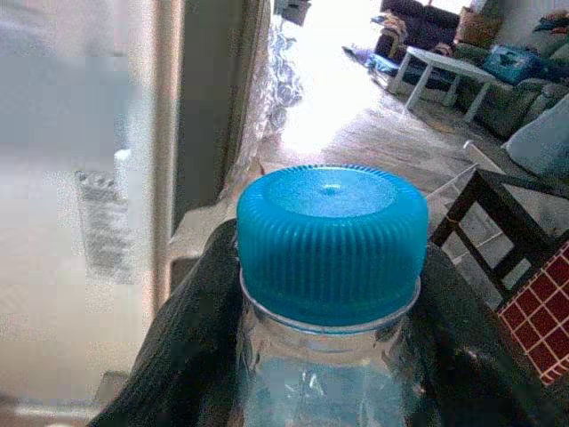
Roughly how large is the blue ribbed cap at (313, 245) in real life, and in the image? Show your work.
Physical size ≈ 3.2 cm
Endpoints: (237, 245), (425, 245)
Size in pixels = 425 − 237 = 188 px
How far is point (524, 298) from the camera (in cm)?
83.1
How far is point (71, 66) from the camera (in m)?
0.175
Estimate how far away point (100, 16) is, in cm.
16.2
